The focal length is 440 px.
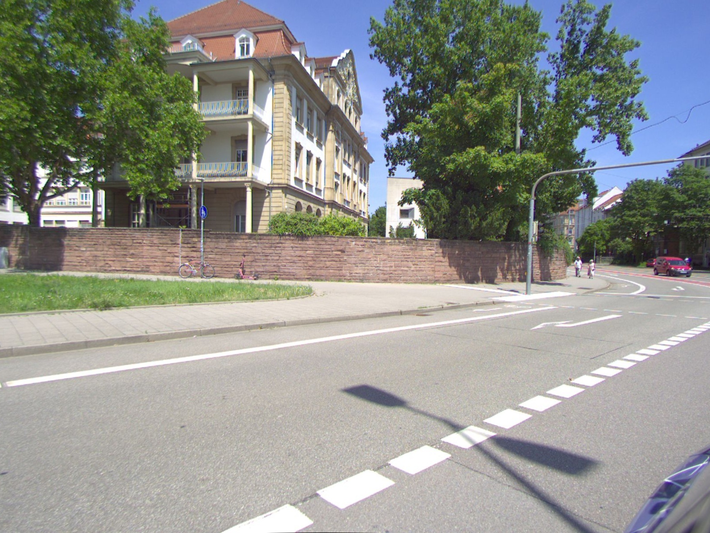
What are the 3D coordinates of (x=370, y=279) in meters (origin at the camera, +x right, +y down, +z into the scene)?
(0.76, 0.63, 22.39)

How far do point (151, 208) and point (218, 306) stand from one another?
25.6 meters

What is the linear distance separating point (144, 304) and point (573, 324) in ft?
33.9

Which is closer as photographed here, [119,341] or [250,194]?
[119,341]

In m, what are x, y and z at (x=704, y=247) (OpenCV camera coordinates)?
(57.15, -3.00, 76.58)

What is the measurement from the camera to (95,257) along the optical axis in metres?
21.7

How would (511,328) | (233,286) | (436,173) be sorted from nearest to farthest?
(511,328), (233,286), (436,173)

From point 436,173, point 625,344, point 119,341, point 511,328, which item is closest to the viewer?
point 119,341

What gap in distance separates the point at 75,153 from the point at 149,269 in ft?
23.2

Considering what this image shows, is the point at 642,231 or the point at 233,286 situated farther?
the point at 642,231

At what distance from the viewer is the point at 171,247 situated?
69.3 feet

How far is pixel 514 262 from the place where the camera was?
2701 cm

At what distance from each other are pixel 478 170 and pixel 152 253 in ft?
55.8

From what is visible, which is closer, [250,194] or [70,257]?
[70,257]

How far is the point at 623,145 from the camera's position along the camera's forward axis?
899 inches

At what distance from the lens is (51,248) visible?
877 inches

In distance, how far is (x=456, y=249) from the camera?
79.7 feet

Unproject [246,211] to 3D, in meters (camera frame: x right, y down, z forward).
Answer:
(-7.74, -3.77, 30.72)

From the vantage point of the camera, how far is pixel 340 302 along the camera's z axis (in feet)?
43.0

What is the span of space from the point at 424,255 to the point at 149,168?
1507 centimetres

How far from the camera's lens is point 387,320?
36.1 ft

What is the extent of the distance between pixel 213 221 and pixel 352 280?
56.0ft

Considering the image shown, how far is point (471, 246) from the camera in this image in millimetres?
24717
